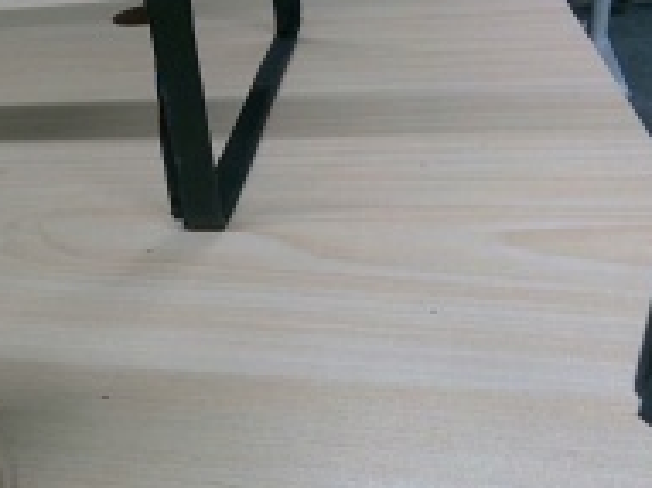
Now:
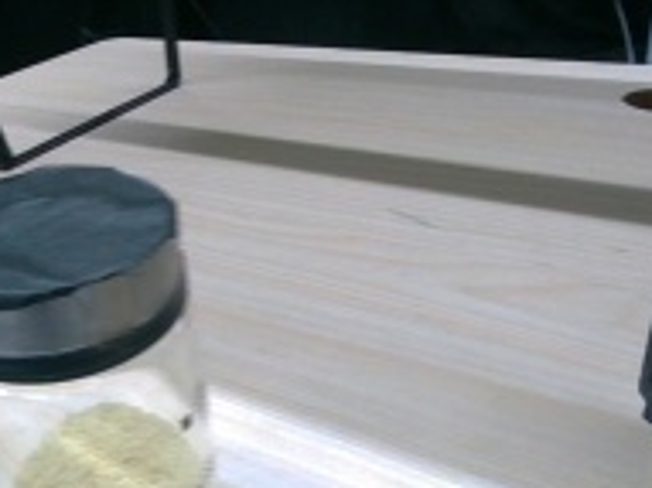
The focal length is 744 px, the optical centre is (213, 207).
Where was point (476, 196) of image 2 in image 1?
out of view
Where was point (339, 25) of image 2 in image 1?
out of view
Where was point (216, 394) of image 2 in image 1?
out of view
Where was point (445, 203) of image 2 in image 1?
out of view
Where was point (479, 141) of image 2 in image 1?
out of view
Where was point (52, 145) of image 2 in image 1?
out of view
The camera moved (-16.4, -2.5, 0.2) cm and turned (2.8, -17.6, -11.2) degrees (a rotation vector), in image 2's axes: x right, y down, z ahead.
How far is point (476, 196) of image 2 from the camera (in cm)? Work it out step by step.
Match in image 1: out of view, so can't triangulate
Depth by eye ≈ 38.4 cm
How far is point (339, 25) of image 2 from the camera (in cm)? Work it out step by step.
Match in image 1: out of view, so can't triangulate
Depth by eye ≈ 184.9 cm
